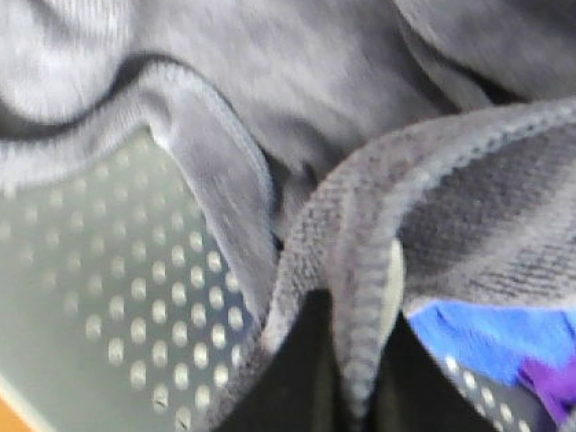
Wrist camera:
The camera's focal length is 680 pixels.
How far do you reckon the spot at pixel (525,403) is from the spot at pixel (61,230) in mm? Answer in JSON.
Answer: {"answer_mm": 199}
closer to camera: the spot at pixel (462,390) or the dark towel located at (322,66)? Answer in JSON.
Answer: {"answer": "dark towel located at (322,66)"}
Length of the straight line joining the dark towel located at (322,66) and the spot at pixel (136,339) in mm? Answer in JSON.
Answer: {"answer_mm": 105}
